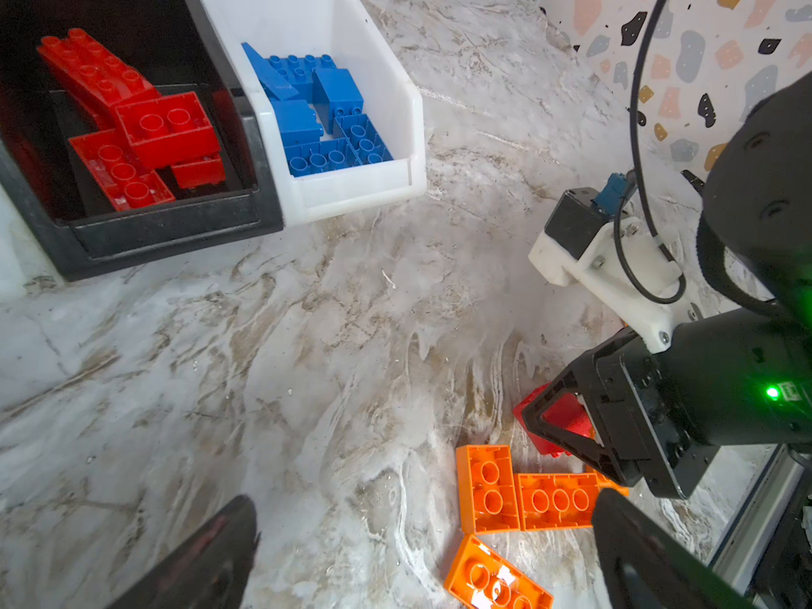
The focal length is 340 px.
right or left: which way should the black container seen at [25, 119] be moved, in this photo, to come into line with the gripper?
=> right
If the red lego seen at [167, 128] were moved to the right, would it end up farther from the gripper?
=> no
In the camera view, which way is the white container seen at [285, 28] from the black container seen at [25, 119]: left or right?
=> right
